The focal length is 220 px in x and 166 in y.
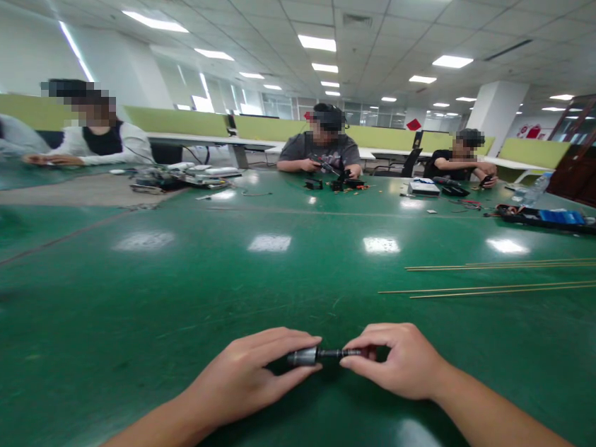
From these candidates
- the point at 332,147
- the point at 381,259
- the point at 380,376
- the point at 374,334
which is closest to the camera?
the point at 380,376

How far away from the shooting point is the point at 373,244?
59.8 cm

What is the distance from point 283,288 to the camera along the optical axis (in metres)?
0.471

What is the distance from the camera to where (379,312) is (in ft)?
1.206

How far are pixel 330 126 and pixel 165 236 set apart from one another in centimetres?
133.3

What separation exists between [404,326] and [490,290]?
0.993ft

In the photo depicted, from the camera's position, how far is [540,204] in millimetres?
785

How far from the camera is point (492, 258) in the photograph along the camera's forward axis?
467 mm

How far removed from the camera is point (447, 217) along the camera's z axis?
2.477ft

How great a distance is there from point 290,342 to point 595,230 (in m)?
1.150

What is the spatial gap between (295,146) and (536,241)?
1.498 metres

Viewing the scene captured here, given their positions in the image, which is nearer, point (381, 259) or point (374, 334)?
point (374, 334)

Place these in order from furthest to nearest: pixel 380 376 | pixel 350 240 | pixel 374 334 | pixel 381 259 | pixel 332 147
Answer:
pixel 332 147
pixel 350 240
pixel 381 259
pixel 374 334
pixel 380 376

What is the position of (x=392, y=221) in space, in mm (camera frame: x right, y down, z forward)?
(342, -12, 754)

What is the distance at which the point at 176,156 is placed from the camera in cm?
329.8

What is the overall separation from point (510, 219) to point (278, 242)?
0.900m

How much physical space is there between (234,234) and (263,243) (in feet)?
0.373

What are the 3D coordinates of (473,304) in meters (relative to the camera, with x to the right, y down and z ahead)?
(0.334, 0.212, 0.338)

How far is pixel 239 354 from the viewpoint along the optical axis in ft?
0.790

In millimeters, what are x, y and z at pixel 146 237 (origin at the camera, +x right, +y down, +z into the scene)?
(-386, 53, 762)

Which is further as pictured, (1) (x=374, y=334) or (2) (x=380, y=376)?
(1) (x=374, y=334)

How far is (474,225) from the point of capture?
26.19 inches
